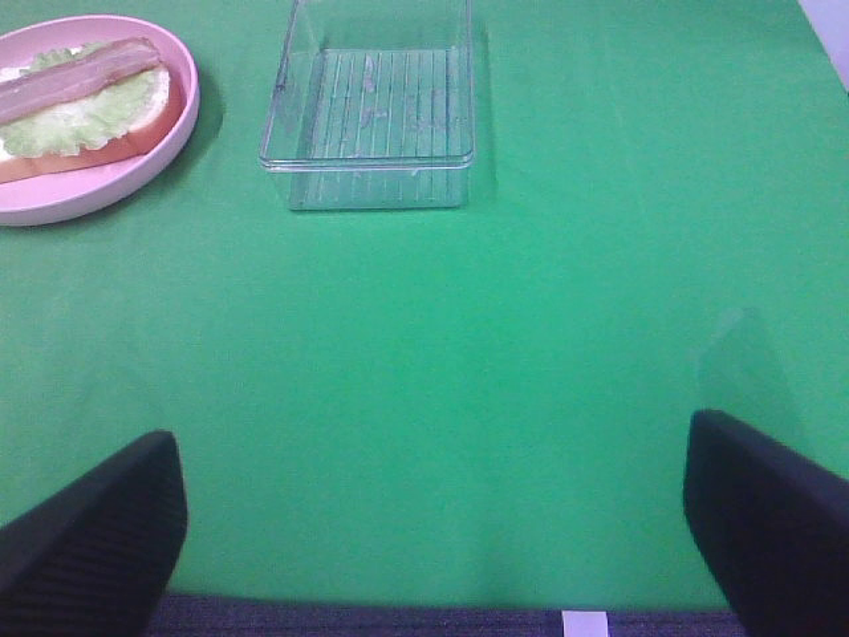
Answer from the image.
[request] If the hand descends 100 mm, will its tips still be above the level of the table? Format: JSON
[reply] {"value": true}
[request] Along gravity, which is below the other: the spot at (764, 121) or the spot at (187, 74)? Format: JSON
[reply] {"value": "spot at (764, 121)"}
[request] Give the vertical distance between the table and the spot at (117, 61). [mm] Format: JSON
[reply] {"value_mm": 31}
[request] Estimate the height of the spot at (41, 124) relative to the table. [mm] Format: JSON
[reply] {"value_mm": 27}
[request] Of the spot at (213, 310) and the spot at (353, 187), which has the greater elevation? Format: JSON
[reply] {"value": "spot at (353, 187)"}
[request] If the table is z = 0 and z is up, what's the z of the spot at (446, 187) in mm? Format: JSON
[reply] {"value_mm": 19}
